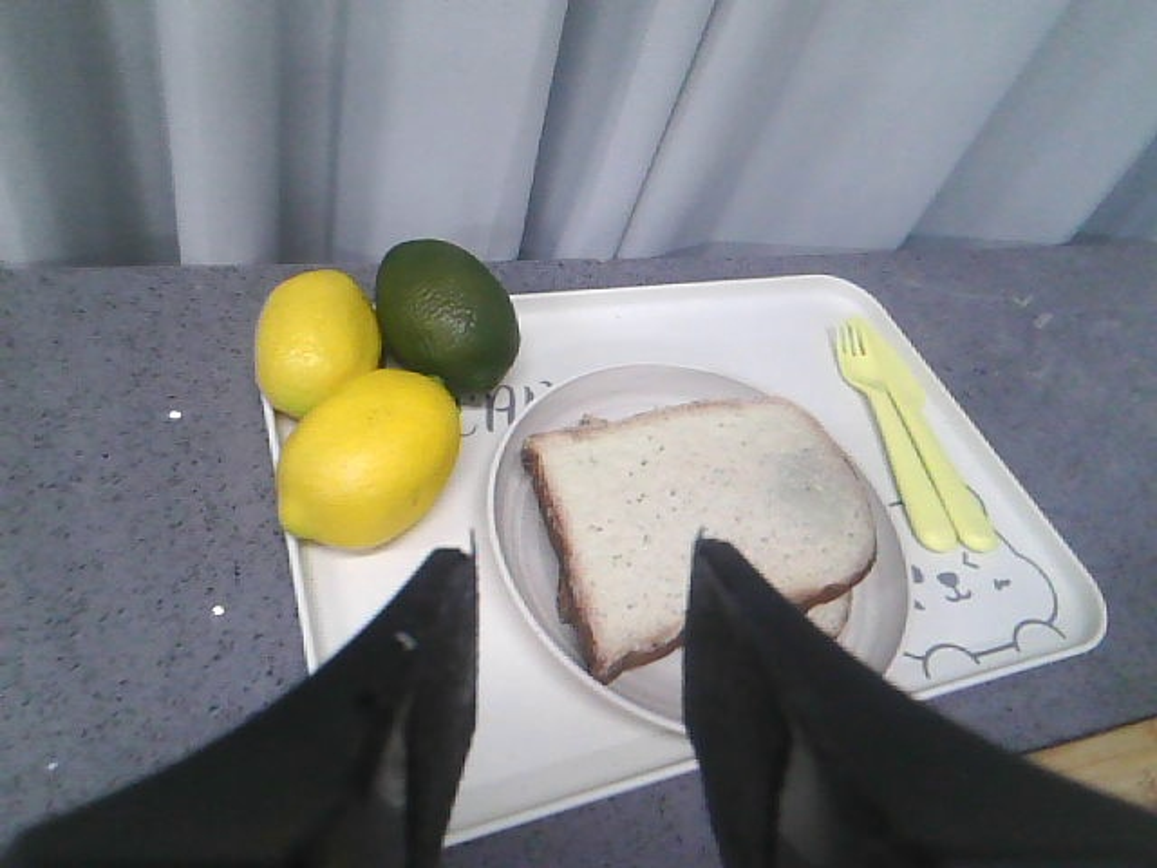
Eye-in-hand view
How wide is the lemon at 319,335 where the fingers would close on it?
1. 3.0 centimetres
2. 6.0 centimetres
2
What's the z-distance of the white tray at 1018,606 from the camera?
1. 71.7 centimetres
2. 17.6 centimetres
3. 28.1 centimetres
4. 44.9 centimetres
4
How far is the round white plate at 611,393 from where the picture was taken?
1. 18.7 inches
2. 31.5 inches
1
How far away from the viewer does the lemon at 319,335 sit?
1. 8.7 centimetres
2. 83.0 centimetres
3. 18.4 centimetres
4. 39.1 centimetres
4
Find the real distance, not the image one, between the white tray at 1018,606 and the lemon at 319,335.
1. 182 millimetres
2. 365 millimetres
2
